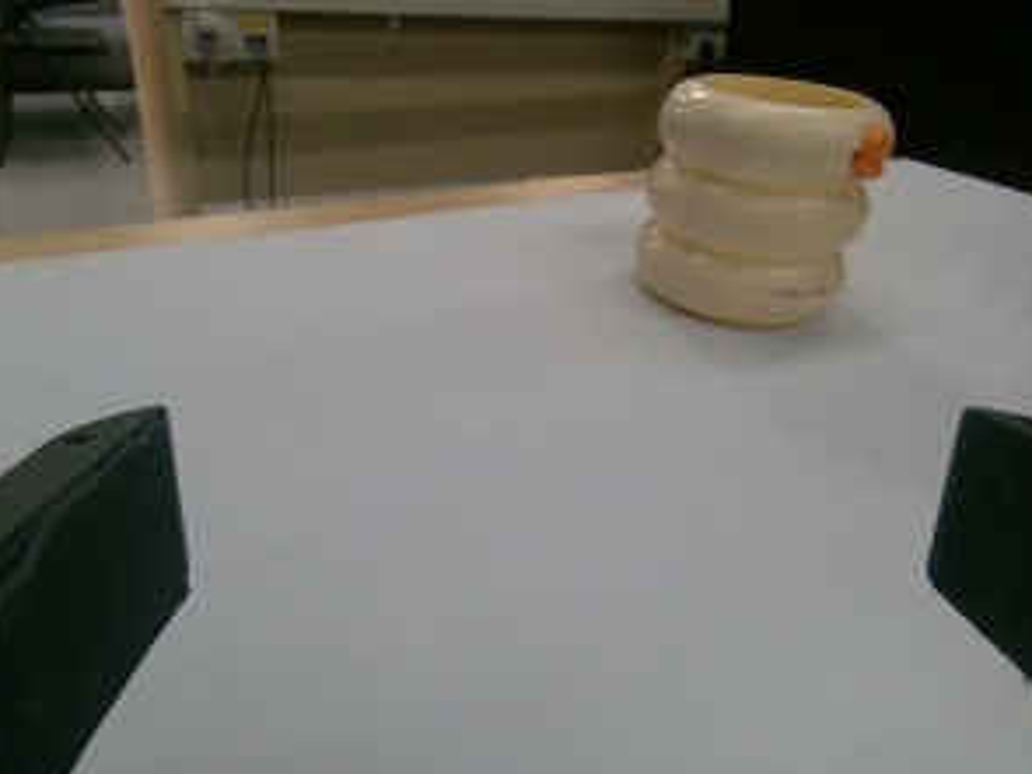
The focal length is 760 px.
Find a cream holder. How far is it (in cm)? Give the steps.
Position in the image: (778, 141)
Opposite edges: (652, 182), (866, 218)
Size in the image = sqrt((866 - 652)^2 + (218 - 182)^2) = 217 px
True size ≈ 9.7 cm
Depth = focal length * true size / size in the image = 760 * 9.7 / 217 = 34.0 cm
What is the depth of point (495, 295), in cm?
37.9
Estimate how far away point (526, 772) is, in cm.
16.6
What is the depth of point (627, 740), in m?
0.174
